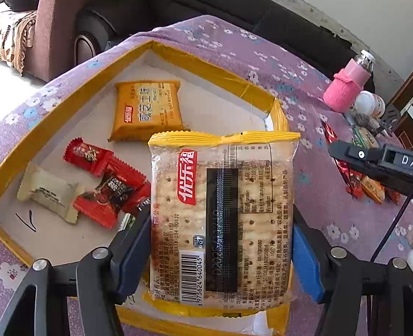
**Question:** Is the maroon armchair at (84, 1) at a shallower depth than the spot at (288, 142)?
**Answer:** No.

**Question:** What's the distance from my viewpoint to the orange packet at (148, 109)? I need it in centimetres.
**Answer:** Approximately 22.3 centimetres.

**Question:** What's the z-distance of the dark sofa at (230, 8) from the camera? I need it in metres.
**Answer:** It's roughly 1.224 metres from the lens.

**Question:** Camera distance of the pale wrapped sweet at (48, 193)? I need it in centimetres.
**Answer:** It's about 13.8 centimetres away.

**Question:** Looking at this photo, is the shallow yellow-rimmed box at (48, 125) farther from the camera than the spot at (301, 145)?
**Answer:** No.

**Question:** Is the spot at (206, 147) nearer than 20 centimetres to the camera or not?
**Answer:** Yes.

